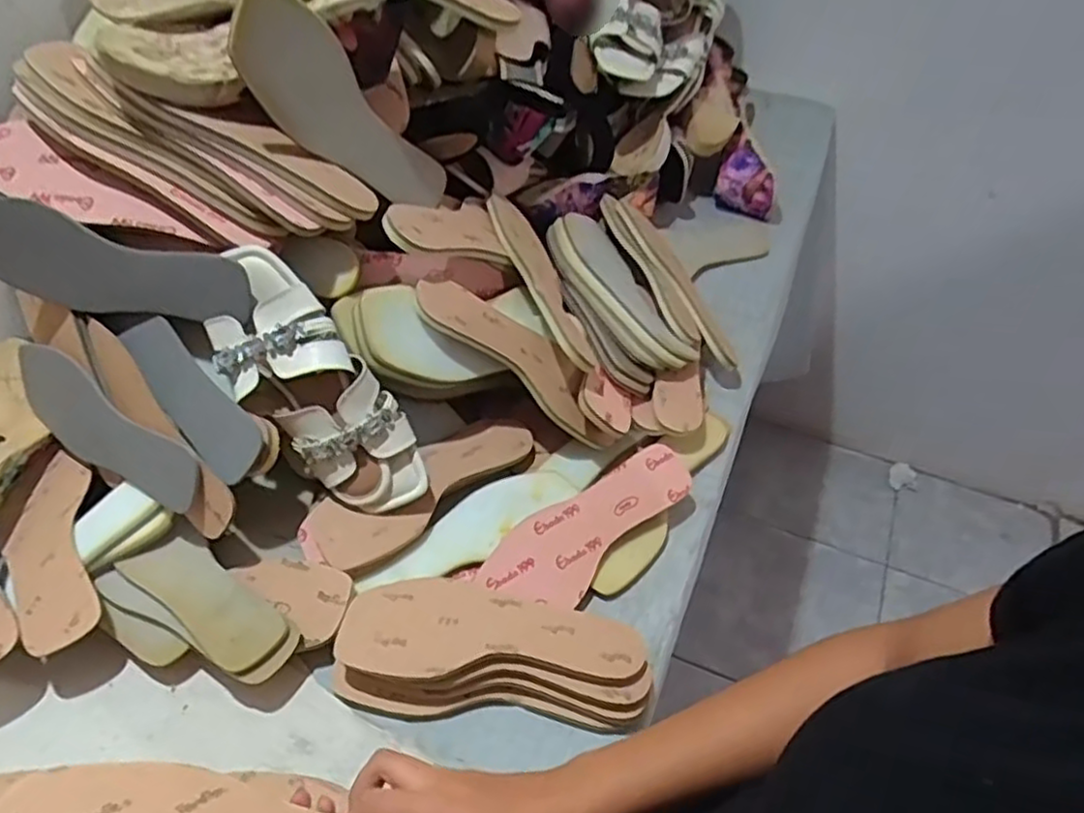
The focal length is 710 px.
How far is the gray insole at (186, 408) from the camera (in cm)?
58.5
